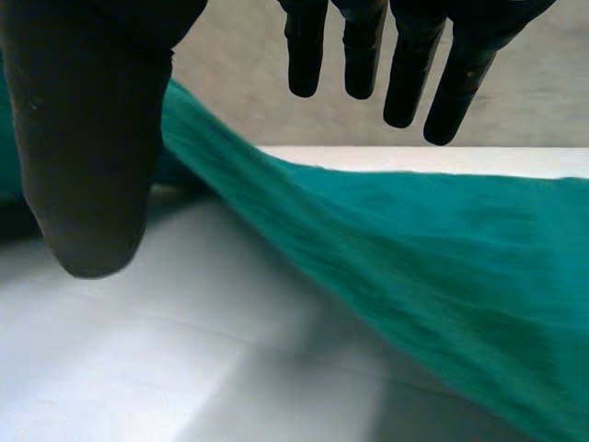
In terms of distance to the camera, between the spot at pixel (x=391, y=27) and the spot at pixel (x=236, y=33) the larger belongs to the spot at pixel (x=236, y=33).
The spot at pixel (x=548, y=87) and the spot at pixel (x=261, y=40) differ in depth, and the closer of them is the spot at pixel (x=548, y=87).
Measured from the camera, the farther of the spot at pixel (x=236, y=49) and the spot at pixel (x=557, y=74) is the spot at pixel (x=236, y=49).
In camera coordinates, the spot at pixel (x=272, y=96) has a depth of 73 centimetres.
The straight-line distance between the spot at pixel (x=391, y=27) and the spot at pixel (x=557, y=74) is 26 centimetres.
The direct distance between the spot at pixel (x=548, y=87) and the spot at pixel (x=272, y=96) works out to 47 centimetres.
